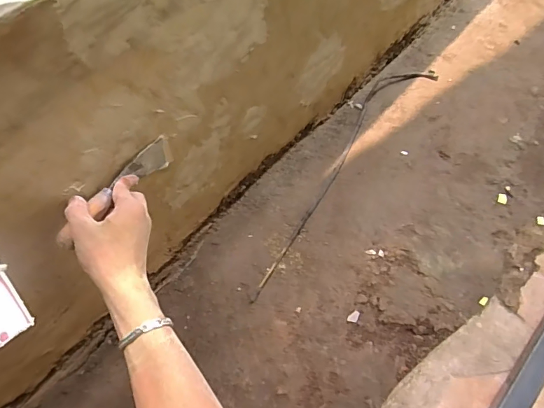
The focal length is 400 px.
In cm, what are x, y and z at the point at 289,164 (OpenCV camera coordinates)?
(3.6, -7.8, 82.2)

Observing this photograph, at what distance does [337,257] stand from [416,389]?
0.238 metres

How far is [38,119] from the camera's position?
0.381m

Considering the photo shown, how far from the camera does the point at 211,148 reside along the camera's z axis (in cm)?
61.4

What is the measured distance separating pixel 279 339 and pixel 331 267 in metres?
0.152

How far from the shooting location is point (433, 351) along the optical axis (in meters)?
0.614

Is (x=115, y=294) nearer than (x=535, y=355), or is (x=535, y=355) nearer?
(x=115, y=294)

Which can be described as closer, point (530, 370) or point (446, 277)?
point (530, 370)

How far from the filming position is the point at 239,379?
599mm

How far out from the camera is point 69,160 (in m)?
0.428

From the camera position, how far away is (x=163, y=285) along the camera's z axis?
0.699 m

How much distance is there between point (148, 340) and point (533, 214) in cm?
70.1

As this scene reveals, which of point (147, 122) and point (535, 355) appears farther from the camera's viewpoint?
point (535, 355)

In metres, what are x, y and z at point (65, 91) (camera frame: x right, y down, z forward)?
(-0.196, -0.106, 0.388)

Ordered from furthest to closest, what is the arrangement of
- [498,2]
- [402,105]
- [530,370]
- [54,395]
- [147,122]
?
1. [498,2]
2. [402,105]
3. [54,395]
4. [530,370]
5. [147,122]

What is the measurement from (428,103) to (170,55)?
2.101 ft

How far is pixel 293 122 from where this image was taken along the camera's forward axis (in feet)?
2.534

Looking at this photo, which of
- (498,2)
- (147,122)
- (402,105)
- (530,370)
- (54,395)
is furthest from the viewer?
(498,2)

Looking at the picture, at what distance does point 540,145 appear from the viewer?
0.827 m

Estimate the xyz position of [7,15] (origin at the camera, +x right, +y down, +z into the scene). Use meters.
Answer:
(-0.206, -0.147, 0.322)

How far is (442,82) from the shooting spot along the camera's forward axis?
3.063 feet

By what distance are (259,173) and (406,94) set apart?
39.3 centimetres

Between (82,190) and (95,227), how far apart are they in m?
0.083
